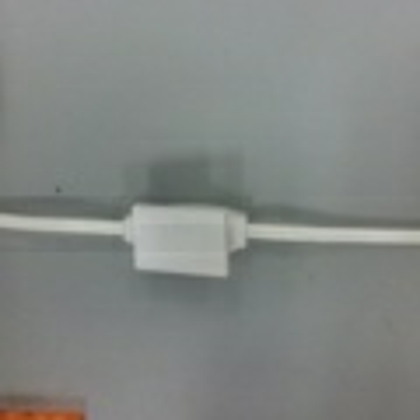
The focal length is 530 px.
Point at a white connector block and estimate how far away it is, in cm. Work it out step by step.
Location: (173, 239)
Edges: (127, 237), (242, 243)
Apparent span = √((242 − 127)² + (243 − 237)²) = 115 px
True span ≈ 5.3 cm
Distance = focal length × true span / apparent span = 530 × 5.3 / 115 = 24.4 cm
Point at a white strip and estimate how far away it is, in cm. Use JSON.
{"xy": [299, 232], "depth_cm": 25.0}
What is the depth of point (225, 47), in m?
0.24
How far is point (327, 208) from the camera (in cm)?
25.6
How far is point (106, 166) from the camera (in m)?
0.26
